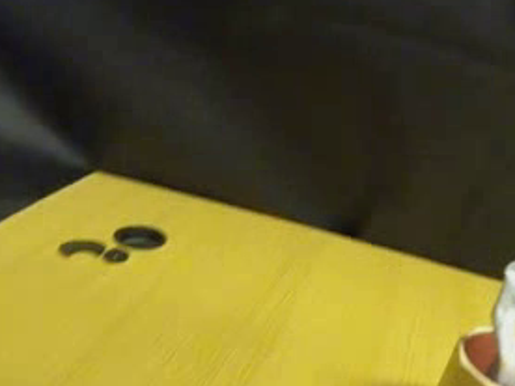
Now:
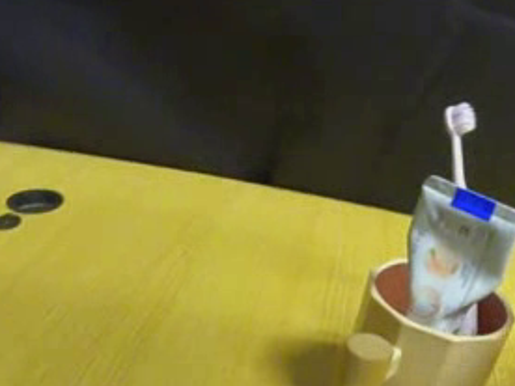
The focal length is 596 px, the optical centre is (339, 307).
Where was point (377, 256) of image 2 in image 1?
[461, 319]
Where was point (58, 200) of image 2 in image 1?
[162, 238]
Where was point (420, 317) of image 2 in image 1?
[504, 378]
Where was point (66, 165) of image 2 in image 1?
[168, 203]
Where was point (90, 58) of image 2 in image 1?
[199, 106]
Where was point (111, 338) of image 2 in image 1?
[216, 375]
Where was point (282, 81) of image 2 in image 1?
[379, 144]
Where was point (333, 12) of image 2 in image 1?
[432, 84]
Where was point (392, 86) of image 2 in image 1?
[479, 158]
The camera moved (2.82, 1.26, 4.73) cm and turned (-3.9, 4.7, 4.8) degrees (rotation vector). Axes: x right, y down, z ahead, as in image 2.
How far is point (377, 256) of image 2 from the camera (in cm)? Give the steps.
In image 1: (461, 319)
Lens distortion: too large to triangulate
Depth ≈ 52.9 cm
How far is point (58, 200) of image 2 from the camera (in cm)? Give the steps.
In image 1: (162, 238)
Lens distortion: too large to triangulate
Depth ≈ 50.2 cm
